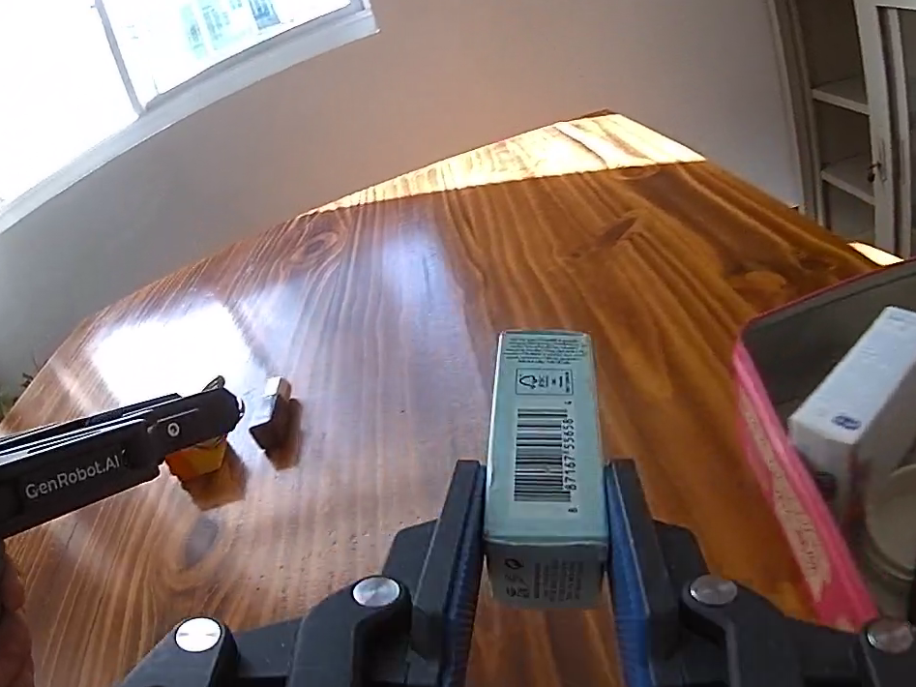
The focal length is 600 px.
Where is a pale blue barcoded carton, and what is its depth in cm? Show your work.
Location: (544, 522)
Edge pixels: (487, 469), (602, 469)
Size in the image = 602 - 487 = 115 px
Real size ≈ 2.2 cm
Depth = focal length · real size / size in the image = 600 · 2.2 / 115 = 11.5 cm
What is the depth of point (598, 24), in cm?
129.0
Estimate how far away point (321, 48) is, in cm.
122.2
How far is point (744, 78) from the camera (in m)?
1.403
